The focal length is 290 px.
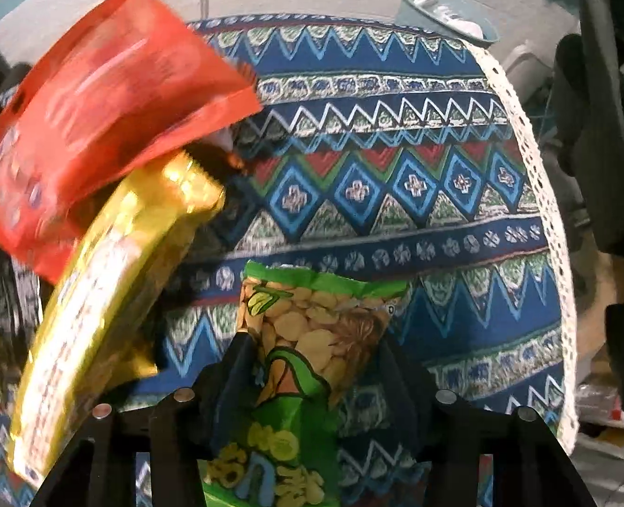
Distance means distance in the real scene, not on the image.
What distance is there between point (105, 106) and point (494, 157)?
0.726ft

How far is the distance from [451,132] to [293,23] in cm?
14.7

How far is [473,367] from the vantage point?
0.14m

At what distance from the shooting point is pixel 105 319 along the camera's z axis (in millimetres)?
85

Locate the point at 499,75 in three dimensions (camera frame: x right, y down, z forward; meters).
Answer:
(0.167, -0.164, 0.183)

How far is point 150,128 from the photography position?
9.6cm

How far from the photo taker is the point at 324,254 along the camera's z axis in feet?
0.51

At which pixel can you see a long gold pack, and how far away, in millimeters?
(107,293), 85 millimeters

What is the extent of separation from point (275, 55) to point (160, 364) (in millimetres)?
217

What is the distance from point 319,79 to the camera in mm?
179

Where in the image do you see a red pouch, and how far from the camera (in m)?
[92, 121], 0.078 m

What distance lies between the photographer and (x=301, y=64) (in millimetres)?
179

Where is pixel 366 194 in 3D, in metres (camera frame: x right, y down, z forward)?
(0.031, -0.034, 0.163)

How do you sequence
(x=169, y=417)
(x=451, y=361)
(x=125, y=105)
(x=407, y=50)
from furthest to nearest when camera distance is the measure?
(x=407, y=50), (x=451, y=361), (x=125, y=105), (x=169, y=417)

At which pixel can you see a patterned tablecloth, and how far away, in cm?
(397, 190), 16.3 cm

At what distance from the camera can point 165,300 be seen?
0.14 metres

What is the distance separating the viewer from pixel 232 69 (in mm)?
108

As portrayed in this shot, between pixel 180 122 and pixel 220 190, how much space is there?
0.04 meters

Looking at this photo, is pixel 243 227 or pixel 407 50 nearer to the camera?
pixel 243 227

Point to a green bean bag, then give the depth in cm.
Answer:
(307, 321), 10.0 cm

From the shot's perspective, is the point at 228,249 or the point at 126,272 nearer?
the point at 126,272
